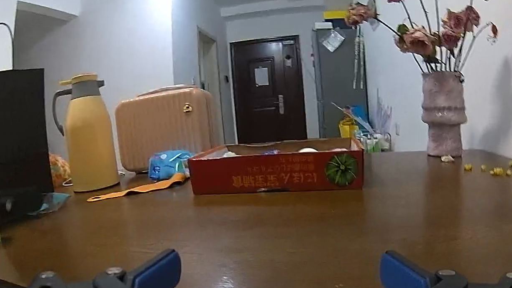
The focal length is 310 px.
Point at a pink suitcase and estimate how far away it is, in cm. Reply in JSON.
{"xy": [167, 118], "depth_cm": 84.6}
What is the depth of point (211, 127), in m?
0.908
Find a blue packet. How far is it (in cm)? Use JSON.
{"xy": [165, 163], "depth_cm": 76.0}
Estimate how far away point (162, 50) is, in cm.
285.4
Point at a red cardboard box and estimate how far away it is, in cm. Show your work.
Location: (337, 163)
Edges: (189, 169), (363, 163)
Size in pixels = √((363 - 189)² + (169 - 163)²) = 174 px
Real size ≈ 32.2 cm
Distance = focal length × real size / size in pixels = 310 × 32.2 / 174 = 57.4 cm
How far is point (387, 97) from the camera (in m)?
2.301
